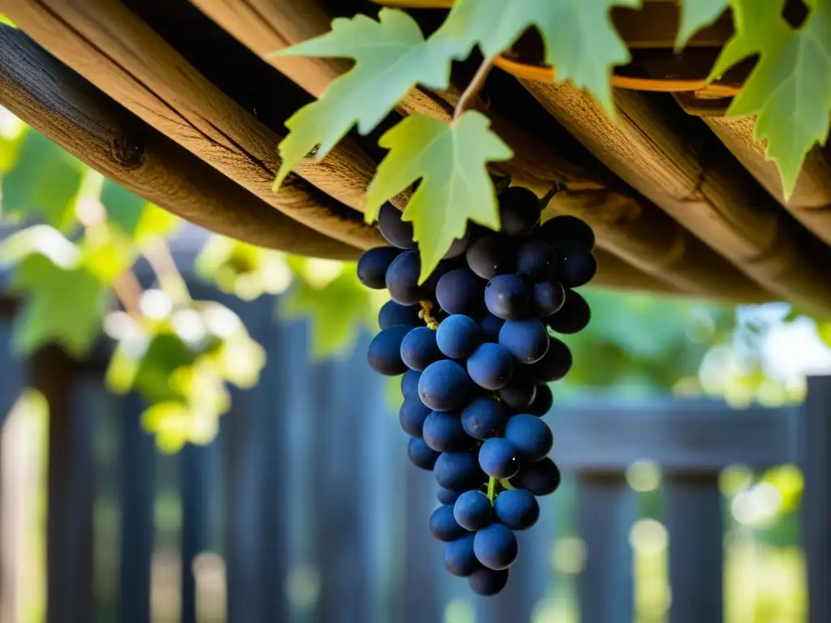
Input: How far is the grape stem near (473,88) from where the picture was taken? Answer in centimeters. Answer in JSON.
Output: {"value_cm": 44.5}
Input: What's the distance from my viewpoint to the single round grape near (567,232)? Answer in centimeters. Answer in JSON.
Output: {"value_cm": 54.2}
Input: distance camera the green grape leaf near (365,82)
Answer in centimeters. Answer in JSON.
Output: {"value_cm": 43.8}
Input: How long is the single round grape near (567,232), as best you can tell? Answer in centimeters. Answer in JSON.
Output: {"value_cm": 2.1}
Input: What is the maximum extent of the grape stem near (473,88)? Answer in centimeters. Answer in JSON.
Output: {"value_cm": 2.5}
